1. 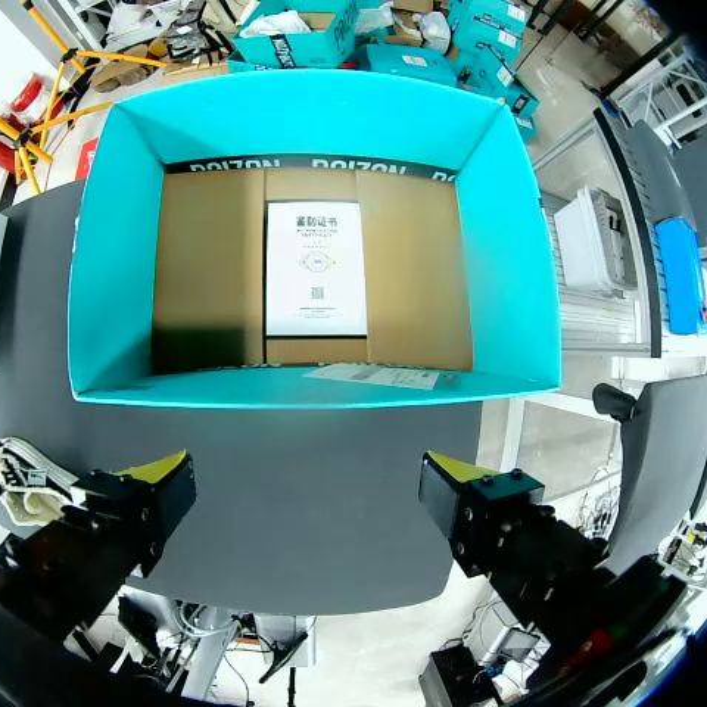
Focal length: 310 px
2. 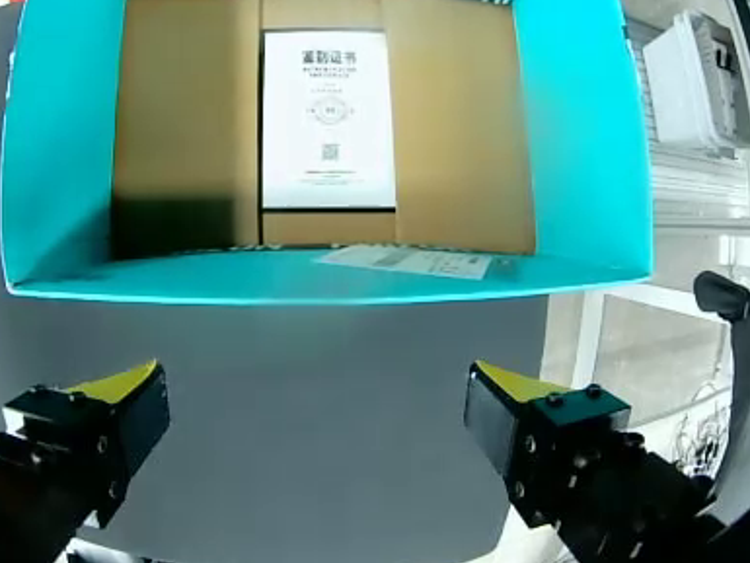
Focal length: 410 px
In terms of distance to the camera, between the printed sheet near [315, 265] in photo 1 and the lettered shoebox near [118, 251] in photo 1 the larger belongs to the printed sheet.
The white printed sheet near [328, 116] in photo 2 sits 0.35 metres from the camera.
